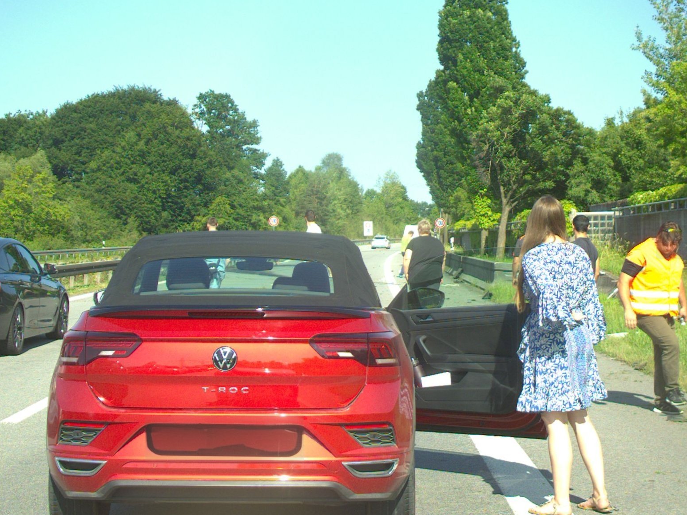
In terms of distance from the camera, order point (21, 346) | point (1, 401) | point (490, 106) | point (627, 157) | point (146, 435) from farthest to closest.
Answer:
point (490, 106), point (627, 157), point (21, 346), point (1, 401), point (146, 435)

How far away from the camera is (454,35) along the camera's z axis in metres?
64.8

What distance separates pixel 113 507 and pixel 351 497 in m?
1.10

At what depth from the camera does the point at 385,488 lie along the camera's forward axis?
6.88 m

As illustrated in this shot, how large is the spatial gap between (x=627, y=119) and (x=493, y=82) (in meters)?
9.41

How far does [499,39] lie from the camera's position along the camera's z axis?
63573mm

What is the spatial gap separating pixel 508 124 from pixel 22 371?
3830 centimetres

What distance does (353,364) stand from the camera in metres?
6.90

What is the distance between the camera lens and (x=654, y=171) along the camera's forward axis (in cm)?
4624

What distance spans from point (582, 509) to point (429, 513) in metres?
0.84

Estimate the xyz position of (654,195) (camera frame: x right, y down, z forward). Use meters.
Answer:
(8.40, -1.68, 41.17)

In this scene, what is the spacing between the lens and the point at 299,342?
6.86m

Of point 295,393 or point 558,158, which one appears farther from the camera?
point 558,158

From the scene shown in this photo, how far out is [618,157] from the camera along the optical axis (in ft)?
169

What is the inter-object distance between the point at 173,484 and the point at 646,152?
46176 mm

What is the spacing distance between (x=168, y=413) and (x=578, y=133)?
48362 millimetres

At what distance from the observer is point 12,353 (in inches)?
743

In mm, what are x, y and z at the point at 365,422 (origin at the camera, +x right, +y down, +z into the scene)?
(96, 733, 6804)

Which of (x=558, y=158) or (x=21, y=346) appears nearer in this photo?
(x=21, y=346)

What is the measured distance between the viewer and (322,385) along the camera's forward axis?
22.4 feet

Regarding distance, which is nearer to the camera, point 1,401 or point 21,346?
point 1,401

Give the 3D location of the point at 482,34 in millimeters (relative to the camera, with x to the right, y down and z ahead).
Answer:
(5835, -9257, 63684)

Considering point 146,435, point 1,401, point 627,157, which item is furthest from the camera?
point 627,157
